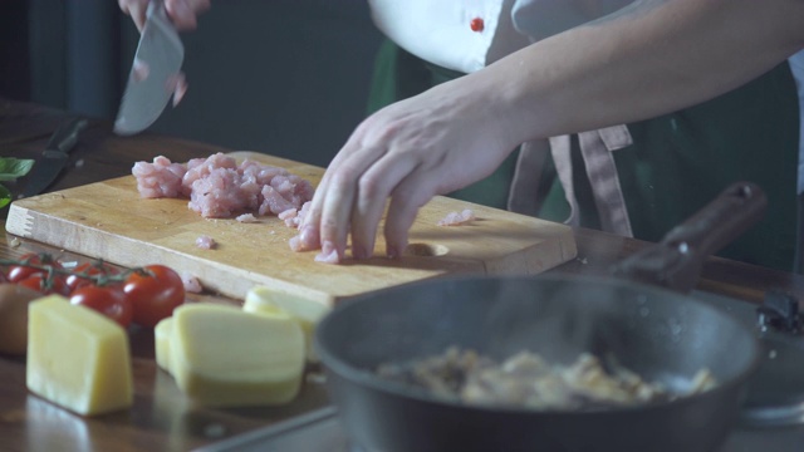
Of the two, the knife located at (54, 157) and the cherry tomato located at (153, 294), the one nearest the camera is the cherry tomato.
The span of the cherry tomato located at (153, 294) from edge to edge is 3.9 cm.
